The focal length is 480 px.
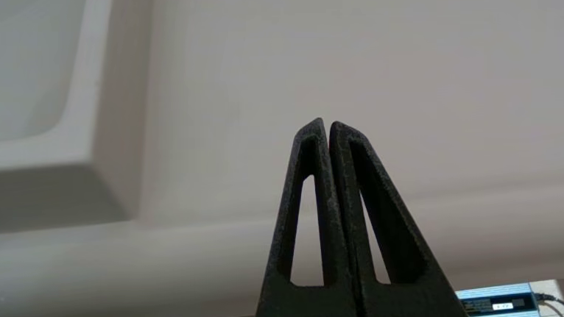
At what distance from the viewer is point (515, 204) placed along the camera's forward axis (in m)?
0.233

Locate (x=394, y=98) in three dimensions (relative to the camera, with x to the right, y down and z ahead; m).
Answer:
(0.066, -0.035, 0.277)

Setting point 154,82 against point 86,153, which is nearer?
point 86,153

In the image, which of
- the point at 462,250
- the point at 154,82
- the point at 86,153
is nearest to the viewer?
the point at 86,153

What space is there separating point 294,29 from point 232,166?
111 millimetres

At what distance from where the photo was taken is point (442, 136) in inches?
10.30

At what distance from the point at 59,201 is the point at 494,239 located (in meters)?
0.206

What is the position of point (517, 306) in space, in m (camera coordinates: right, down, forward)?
(0.468, 0.293, 0.917)

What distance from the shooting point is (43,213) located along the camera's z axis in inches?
8.72

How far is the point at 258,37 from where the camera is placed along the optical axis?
30.9 cm

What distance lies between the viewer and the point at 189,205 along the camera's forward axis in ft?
0.802

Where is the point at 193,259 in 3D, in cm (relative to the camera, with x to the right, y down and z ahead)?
(-4.2, 4.8, 22.8)

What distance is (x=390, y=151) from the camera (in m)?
0.258

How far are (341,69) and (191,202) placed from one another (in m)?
0.123

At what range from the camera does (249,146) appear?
0.263m

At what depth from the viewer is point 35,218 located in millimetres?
225

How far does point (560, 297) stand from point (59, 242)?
102.5 cm

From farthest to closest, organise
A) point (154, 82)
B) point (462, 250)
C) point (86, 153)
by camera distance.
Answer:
point (154, 82)
point (462, 250)
point (86, 153)

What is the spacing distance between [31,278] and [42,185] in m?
0.054

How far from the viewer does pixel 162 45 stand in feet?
1.014

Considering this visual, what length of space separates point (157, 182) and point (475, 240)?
0.539 feet

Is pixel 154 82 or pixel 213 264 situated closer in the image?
pixel 213 264

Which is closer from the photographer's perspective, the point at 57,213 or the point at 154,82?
the point at 57,213
